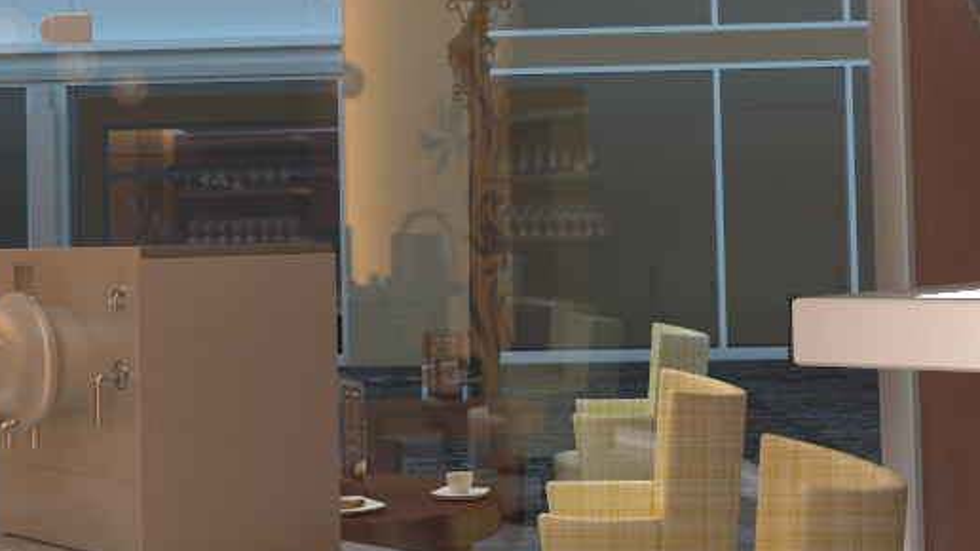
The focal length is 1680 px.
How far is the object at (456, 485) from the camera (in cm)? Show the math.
Edges: (430, 491), (490, 491)
True size ≈ 17.3 cm
Size in pixels = 490 - 430 = 60 px
Depth = focal length · true size / size in pixels = 1680 · 17.3 / 60 = 484.4 cm
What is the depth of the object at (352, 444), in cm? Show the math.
Edges: (353, 379), (352, 494)
True size ≈ 34.2 cm
Size in pixels = √((353 - 352)² + (494 - 379)²) = 115 px
Depth = focal length · true size / size in pixels = 1680 · 34.2 / 115 = 499.6 cm
